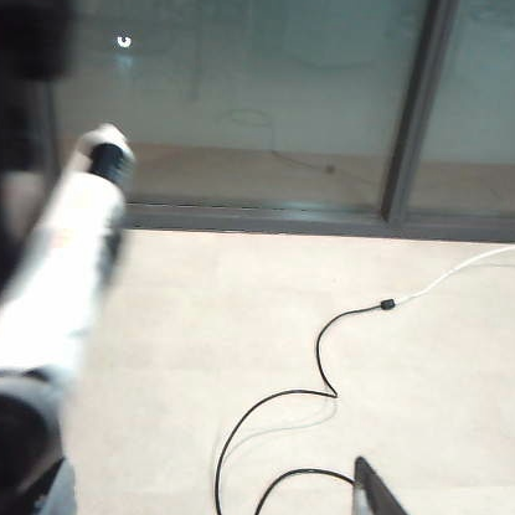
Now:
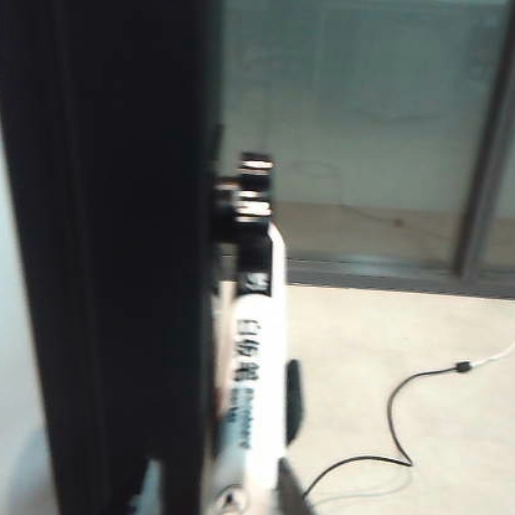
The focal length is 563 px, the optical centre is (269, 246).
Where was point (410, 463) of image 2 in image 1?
[335, 395]
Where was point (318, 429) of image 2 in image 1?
[248, 369]
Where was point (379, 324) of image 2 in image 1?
[309, 267]
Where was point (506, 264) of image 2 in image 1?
[431, 207]
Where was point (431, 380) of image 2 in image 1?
[357, 318]
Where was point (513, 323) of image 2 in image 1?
[436, 262]
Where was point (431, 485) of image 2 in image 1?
[355, 414]
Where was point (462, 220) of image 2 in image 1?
[389, 164]
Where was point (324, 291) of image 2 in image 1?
[256, 236]
